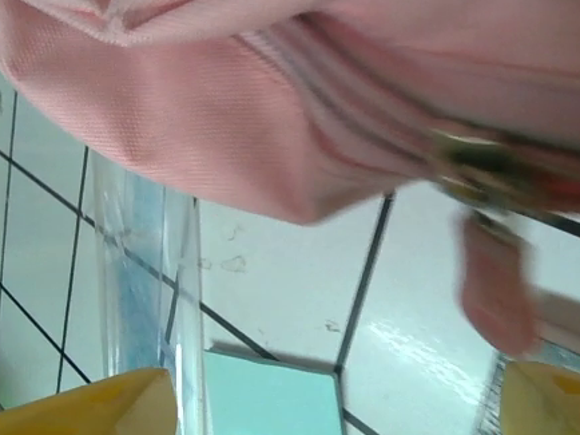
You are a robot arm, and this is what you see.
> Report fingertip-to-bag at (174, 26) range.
~7.2 centimeters.
